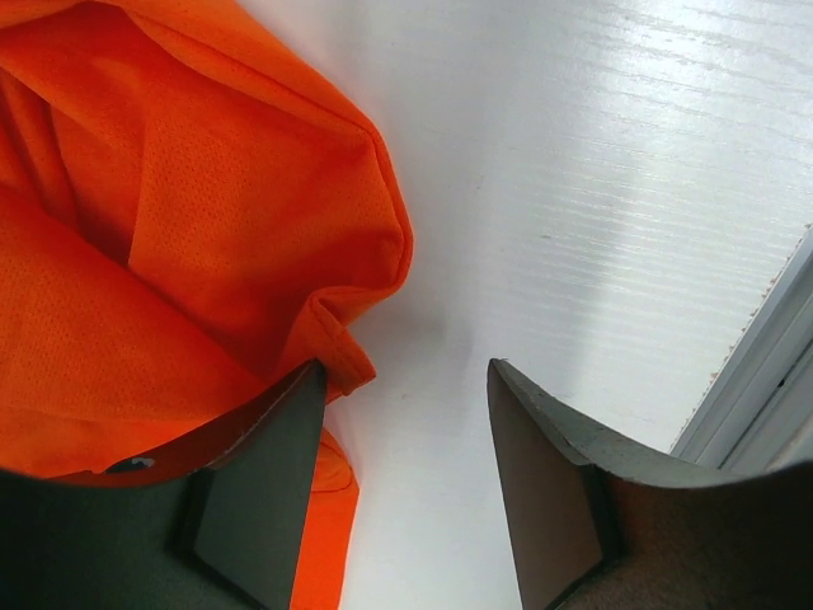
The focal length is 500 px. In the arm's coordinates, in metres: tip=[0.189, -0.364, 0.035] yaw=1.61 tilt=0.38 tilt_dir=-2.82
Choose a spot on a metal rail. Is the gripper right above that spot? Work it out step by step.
Metal rail: at (774, 367)
Going straight down, the gripper lands at: (412, 328)
Error right in the image ~ 0.125 m
Error up in the image ~ -0.012 m
Image right, in the arm's axes = (cos(yaw), sin(yaw)) = (cos(1.61), sin(1.61)) = (-0.039, 0.999)
Image up, in the arm's axes = (-sin(yaw), cos(yaw)) = (-0.999, -0.039)
Move = error right * image right + error up * image up = 0.125 * (-0.039, 0.999) + (-0.012) * (-0.999, -0.039) = (0.007, 0.125) m
New position = tip + move = (0.189, -0.364) + (0.007, 0.125) = (0.196, -0.239) m
Distance to move = sqrt(0.007**2 + 0.125**2) = 0.125 m
Lined up (within 0.02 m)? 0.125 >= 0.02, so no
